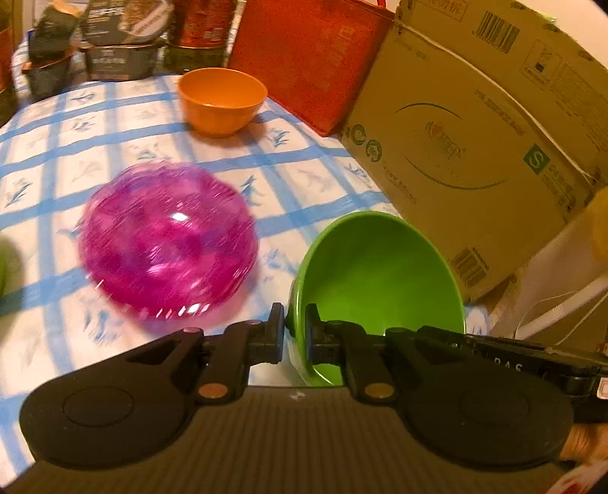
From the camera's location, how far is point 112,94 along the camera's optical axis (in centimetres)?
41.8

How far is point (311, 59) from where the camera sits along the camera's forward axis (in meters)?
0.45

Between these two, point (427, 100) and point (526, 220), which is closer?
point (526, 220)

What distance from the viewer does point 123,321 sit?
23.2 cm

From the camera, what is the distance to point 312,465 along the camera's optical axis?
3.8 centimetres

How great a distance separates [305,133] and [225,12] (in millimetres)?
337

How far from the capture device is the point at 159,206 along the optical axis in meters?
0.30

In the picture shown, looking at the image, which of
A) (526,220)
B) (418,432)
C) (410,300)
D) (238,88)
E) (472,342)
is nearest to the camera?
(418,432)

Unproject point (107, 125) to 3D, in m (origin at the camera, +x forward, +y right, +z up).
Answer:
(0.368, -0.316, 0.192)

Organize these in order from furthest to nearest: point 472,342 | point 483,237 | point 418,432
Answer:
point 483,237
point 472,342
point 418,432

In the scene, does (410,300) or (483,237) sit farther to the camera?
(483,237)

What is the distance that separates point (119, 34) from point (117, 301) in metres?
0.54

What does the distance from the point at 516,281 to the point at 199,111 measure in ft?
2.21

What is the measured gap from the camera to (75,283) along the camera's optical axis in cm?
22.9

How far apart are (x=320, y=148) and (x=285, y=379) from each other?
15.17 inches

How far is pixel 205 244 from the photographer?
0.30 metres

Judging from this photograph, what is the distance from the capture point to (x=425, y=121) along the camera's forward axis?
0.37 meters

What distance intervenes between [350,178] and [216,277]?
0.962ft

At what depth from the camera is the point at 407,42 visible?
340mm

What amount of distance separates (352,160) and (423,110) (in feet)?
0.58

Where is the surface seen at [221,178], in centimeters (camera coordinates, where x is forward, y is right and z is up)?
(37.8, -10.4, 8.7)

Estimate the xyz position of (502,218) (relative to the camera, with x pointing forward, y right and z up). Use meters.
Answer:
(0.305, 0.275, 0.029)

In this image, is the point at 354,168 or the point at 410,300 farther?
the point at 354,168
